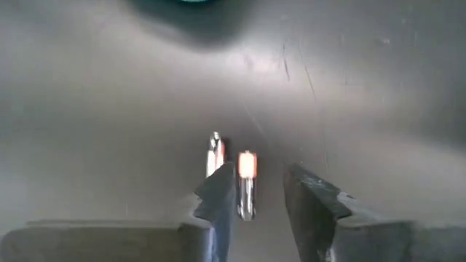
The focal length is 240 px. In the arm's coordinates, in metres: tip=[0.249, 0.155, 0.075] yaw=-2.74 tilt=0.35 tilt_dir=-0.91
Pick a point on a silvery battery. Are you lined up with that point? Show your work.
Silvery battery: at (215, 154)
Going straight down, the gripper lands at: (256, 153)
Offset right in the image ≈ -0.032 m
Offset up in the image ≈ -0.001 m
Image right, in the arm's axes = (cos(yaw), sin(yaw)) = (cos(-2.74), sin(-2.74)) = (-0.920, -0.391)
Image up, in the arm's axes = (-sin(yaw), cos(yaw)) = (0.391, -0.920)
Move = offset right × image right + offset up × image up = -0.032 × (-0.920, -0.391) + (-0.001) × (0.391, -0.920) = (0.029, 0.013) m
Goal = tip + move = (0.249, 0.155) + (0.029, 0.013) = (0.278, 0.168) m
Distance to move = √(0.029² + 0.013²) = 0.032 m
Lined up (within 0.02 m)? 0.032 ≥ 0.02, so no
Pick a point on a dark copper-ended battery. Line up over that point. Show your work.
Dark copper-ended battery: at (247, 182)
Going straight down, the gripper lands at: (256, 153)
Offset right in the image ≈ -0.006 m
Offset up in the image ≈ -0.022 m
Image right, in the arm's axes = (cos(yaw), sin(yaw)) = (cos(-2.74), sin(-2.74)) = (-0.920, -0.391)
Image up, in the arm's axes = (-sin(yaw), cos(yaw)) = (0.391, -0.920)
Move = offset right × image right + offset up × image up = -0.006 × (-0.920, -0.391) + (-0.022) × (0.391, -0.920) = (-0.003, 0.023) m
Goal = tip + move = (0.249, 0.155) + (-0.003, 0.023) = (0.246, 0.178) m
Distance to move = √((-0.003)² + 0.023²) = 0.023 m
Lined up before moving (within 0.02 m)? 0.023 ≥ 0.02, so no
